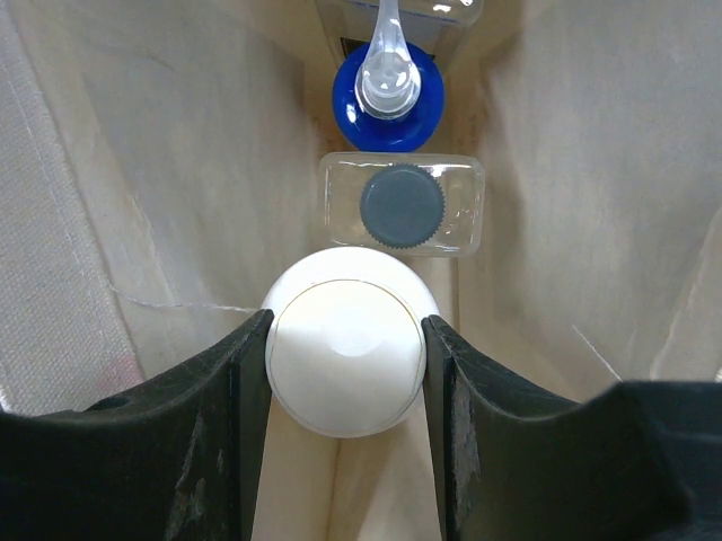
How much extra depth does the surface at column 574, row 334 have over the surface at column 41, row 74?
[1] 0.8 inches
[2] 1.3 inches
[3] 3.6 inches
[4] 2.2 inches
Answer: 3
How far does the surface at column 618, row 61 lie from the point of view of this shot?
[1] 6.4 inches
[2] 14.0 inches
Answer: 1
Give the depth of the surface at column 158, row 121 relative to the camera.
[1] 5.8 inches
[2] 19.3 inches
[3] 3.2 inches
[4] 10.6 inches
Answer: 1
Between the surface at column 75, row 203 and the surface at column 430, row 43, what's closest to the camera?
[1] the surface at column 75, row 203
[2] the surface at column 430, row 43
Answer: 1
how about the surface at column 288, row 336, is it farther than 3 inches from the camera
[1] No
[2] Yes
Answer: 2
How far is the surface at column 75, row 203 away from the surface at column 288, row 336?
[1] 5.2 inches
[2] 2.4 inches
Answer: 2
